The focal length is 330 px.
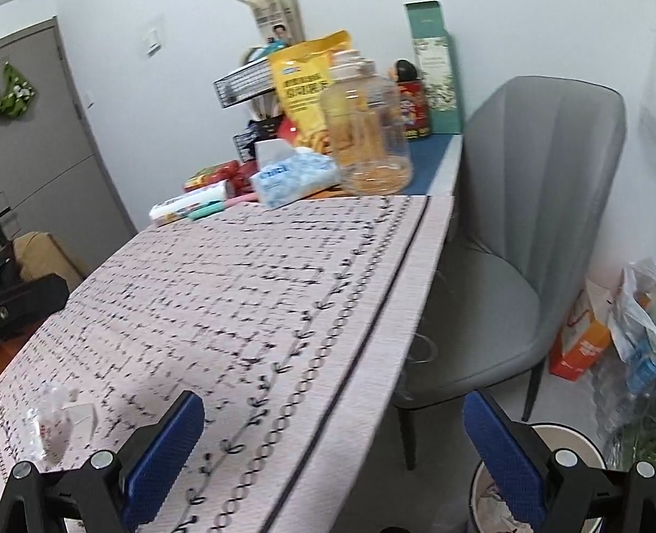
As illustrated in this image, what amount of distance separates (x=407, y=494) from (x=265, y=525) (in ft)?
2.592

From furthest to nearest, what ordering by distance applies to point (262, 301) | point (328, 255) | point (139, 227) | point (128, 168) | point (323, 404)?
point (139, 227), point (128, 168), point (328, 255), point (262, 301), point (323, 404)

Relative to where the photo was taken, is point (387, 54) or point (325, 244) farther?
point (387, 54)

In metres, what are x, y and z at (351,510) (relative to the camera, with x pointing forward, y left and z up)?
(0.729, -0.065, -0.675)

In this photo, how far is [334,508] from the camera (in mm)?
156

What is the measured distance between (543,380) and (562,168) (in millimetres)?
731

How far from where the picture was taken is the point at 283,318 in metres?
0.310

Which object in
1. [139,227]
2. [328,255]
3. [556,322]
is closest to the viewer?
[328,255]

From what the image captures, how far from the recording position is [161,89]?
1.121 meters

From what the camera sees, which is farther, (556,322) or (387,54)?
(387,54)

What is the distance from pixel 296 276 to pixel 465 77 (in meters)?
0.716

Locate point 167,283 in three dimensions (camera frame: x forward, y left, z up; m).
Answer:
(0.439, 0.233, -0.021)

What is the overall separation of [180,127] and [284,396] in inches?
52.64

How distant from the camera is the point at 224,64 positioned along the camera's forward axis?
0.960 m

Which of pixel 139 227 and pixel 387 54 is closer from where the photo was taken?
pixel 387 54

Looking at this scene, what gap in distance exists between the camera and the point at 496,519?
44.9cm

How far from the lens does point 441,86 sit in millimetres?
681

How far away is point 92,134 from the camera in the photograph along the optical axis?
1.489 m

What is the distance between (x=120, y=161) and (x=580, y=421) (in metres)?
2.379

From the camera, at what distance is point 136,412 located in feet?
0.811

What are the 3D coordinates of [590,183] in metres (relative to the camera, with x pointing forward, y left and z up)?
(0.366, -0.390, 0.136)

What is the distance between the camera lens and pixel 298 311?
1.026 feet

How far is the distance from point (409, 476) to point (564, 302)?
649 mm
